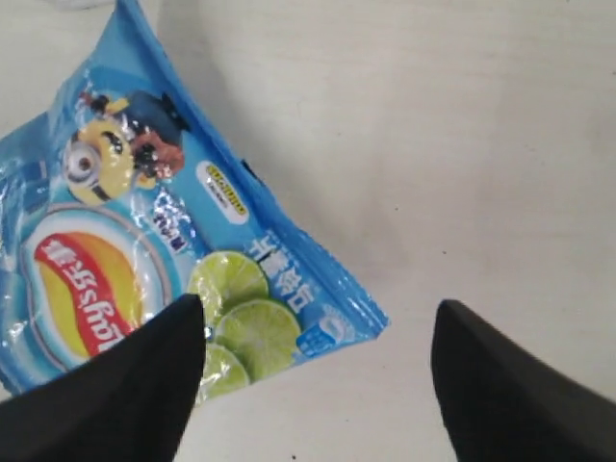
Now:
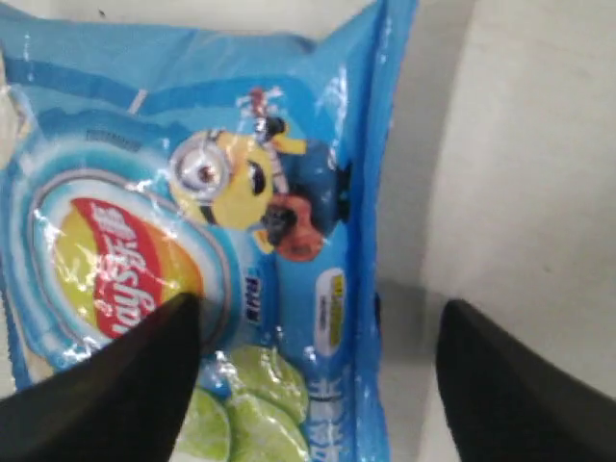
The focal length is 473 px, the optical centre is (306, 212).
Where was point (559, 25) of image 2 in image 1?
[231, 39]
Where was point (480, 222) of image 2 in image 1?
hidden
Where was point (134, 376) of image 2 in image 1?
on the gripper
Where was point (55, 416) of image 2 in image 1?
on the gripper
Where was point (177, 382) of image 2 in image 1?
on the gripper
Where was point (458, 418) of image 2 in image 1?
on the gripper
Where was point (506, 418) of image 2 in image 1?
on the gripper
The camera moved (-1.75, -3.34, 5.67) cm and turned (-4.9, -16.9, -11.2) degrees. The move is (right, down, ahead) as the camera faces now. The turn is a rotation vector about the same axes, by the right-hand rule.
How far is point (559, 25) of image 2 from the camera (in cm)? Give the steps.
Match in image 1: (231, 39)
Lens distortion: small
With the camera's turn undone = (231, 39) rotated by (4.9, 16.9, 11.2) degrees = (411, -8)
Parallax in x = 411 - 559 = -148 px
Pixels from centre = 411 - 306 = 105 px
Depth = (focal length × move right - pixels from centre × move ahead) / parallax = (473 × (-1.75) - 105 × 5.67) / (-148) = (-827.75 - 595.35) / (-148) = -1423.1 / (-148) = 9.6 cm
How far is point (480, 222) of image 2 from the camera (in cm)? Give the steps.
Match in image 1: hidden, so can't triangulate
Depth ≈ 11.3 cm
